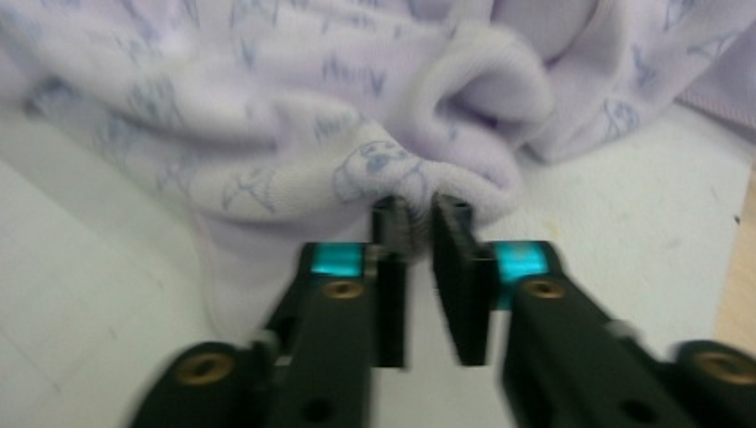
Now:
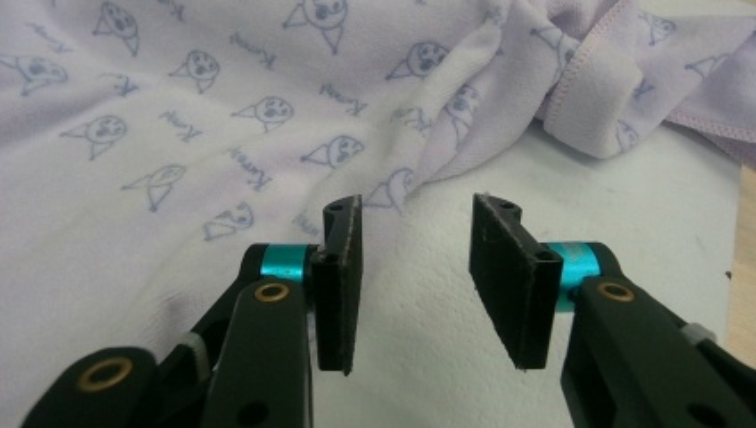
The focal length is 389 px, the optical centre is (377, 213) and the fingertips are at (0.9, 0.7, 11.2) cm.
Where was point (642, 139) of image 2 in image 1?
[647, 121]
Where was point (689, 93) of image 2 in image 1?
[698, 75]
